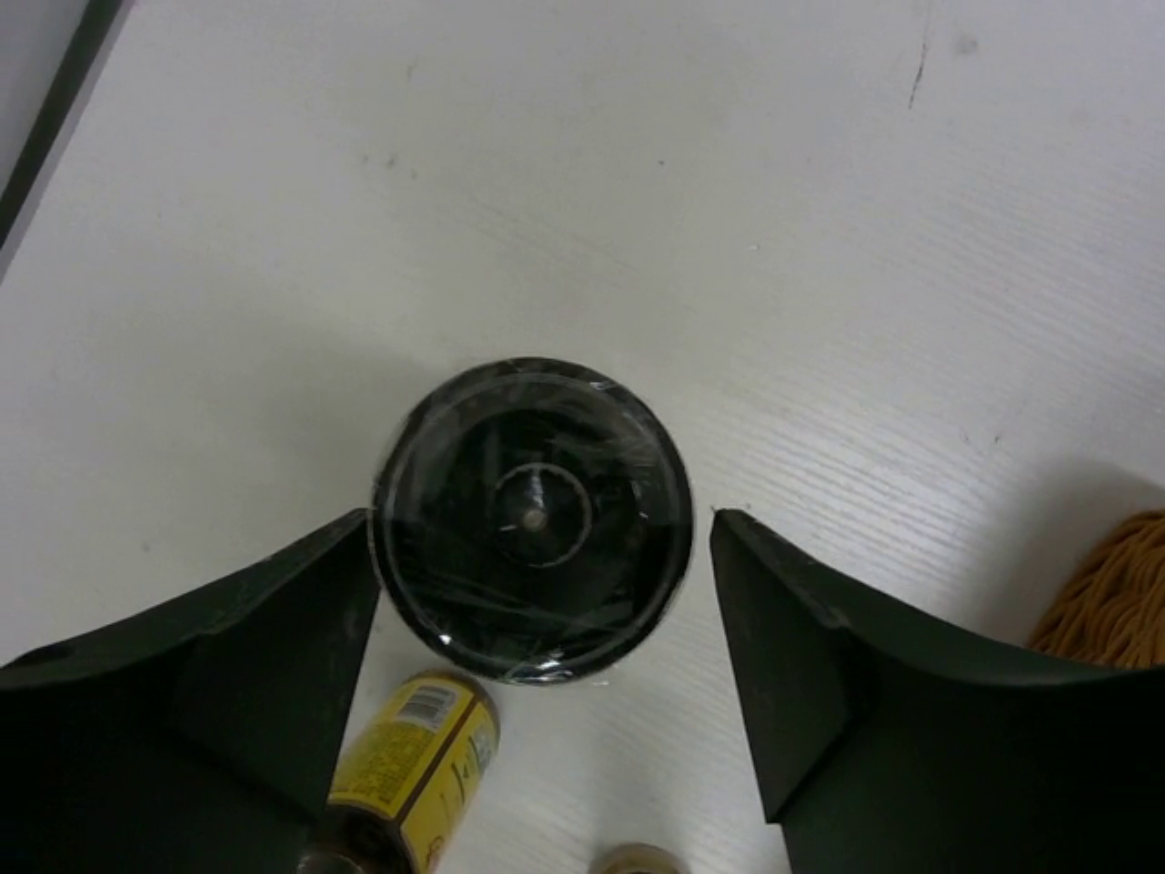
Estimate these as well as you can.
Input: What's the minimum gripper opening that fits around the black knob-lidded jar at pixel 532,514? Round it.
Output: 6 centimeters.
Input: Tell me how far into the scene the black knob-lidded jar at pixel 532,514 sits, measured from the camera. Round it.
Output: 13 centimeters.
